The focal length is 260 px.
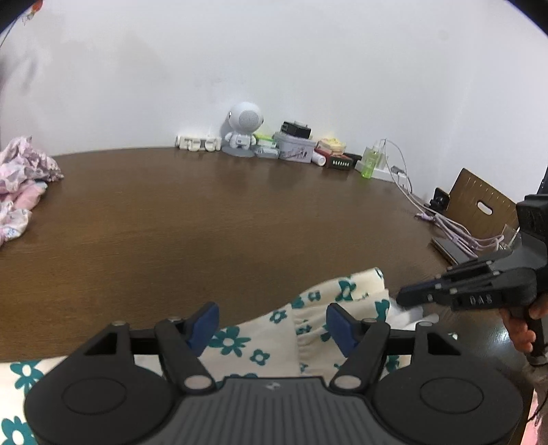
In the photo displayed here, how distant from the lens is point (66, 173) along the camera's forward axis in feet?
1.077

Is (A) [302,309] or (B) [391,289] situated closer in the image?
(A) [302,309]

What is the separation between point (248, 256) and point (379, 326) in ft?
0.614

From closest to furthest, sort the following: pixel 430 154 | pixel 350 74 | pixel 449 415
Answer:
pixel 449 415 < pixel 350 74 < pixel 430 154

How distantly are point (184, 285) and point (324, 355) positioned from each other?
129 mm

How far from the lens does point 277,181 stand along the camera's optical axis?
0.486m

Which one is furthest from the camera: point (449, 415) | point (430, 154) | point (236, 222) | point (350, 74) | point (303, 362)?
point (430, 154)

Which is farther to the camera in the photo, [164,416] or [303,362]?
[303,362]

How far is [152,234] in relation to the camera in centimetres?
25.6

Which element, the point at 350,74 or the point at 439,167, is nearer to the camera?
the point at 350,74

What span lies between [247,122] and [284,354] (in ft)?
1.729

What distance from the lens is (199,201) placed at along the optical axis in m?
0.342

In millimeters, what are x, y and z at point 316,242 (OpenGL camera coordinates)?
(55, 7, -326)

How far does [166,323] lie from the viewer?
0.307ft

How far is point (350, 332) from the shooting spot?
0.333 ft

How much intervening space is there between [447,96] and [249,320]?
1350 millimetres

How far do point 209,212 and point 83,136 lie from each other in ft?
1.369

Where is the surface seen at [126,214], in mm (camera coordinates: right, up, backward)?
(-181, 41, -275)

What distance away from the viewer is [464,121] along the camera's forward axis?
1004 mm

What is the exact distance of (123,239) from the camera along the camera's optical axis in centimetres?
23.8

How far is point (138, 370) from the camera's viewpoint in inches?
2.30

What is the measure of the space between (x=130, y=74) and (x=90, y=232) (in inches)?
16.29

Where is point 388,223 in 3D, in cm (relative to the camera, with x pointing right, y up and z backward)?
(22.2, 4.7, -45.4)
